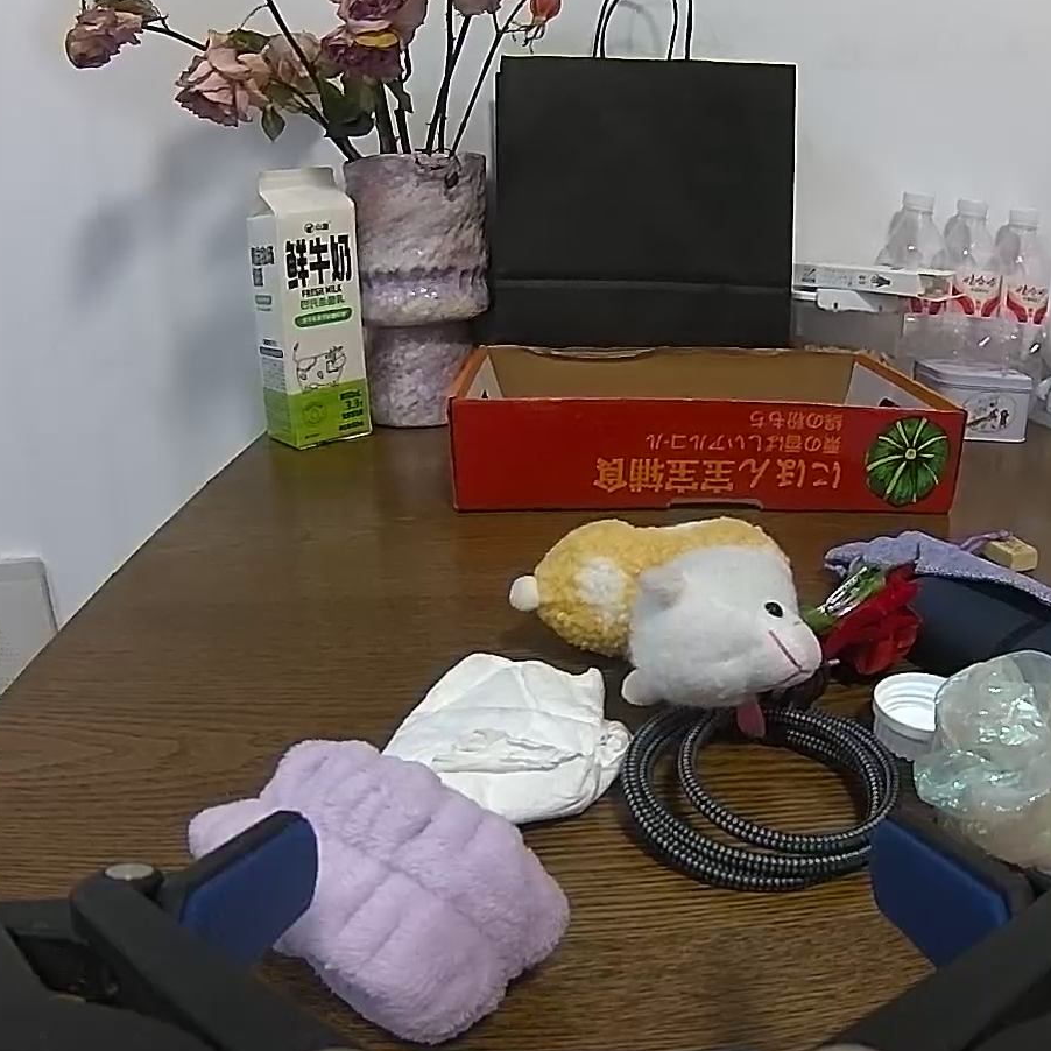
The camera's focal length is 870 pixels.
Return the name of the smaller real object: the milk carton at column 304, row 245 or the plush hamster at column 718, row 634.
A: the milk carton B: the plush hamster
B: the plush hamster
In the camera image, is the milk carton at column 304, row 245 up or down from the lilac fluffy cloth at column 434, row 903?
A: down B: up
B: up
Seen from the camera, does the lilac fluffy cloth at column 434, row 903 have to move closer or farther to get over to the red cardboard box at column 589, row 429?
A: farther B: closer
A: farther
Depth from the camera, the plush hamster as reference: is the milk carton at column 304, row 245 farther or closer?
A: closer B: farther
B: farther
To get the lilac fluffy cloth at column 434, row 903 over to the plush hamster, would it have to go right or left in the image?
A: right B: left
A: right
What vertical direction in the picture is the plush hamster from the milk carton at column 304, row 245, up or down?
A: up B: down
B: down
Where the red cardboard box at column 589, row 429 is the reference, is the milk carton at column 304, row 245 right or left of it in the photo?
A: left B: right
A: left
